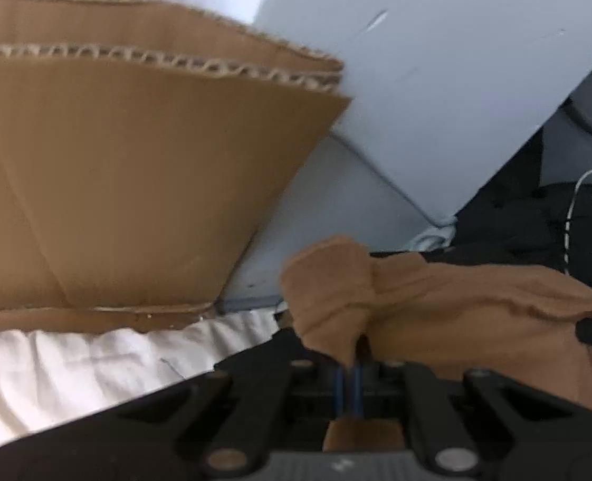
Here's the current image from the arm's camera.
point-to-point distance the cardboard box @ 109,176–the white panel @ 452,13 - 15 cm
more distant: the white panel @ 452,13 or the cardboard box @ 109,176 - The white panel
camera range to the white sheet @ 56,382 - 18 cm
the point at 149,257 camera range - 18 cm
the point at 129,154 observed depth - 11 cm
